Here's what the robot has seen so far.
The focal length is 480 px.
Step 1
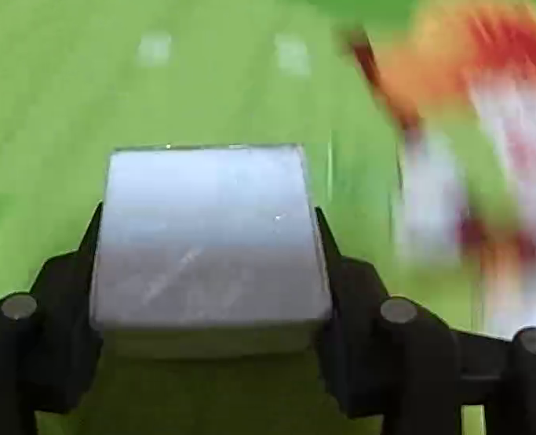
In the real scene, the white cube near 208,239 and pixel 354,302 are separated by 0.03 metres, point to point.
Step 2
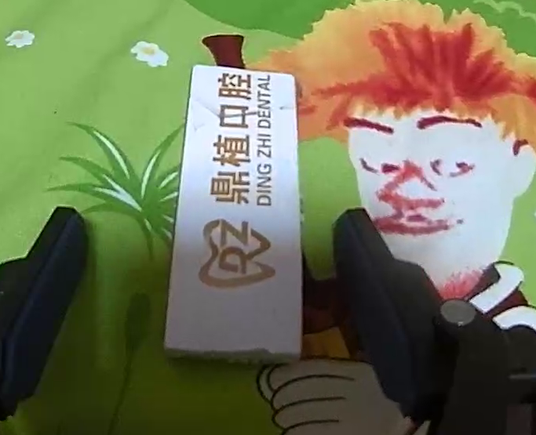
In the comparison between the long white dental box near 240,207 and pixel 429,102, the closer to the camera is the long white dental box near 240,207.
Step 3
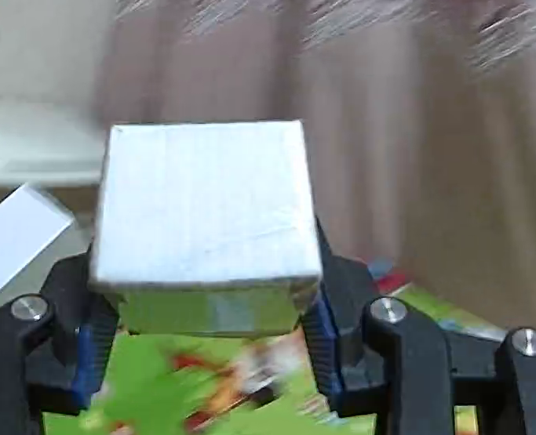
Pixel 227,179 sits 0.09 metres from the camera.
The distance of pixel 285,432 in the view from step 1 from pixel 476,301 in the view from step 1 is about 0.06 metres.
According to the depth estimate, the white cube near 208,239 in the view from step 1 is 0.09 metres from the camera.
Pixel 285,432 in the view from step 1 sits 0.11 metres from the camera.
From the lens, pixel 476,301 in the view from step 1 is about 0.13 metres away.
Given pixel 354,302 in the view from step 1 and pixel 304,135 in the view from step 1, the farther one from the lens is pixel 304,135 in the view from step 1.
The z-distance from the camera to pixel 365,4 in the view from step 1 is 0.18 metres.
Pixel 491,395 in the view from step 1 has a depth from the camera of 0.08 metres.
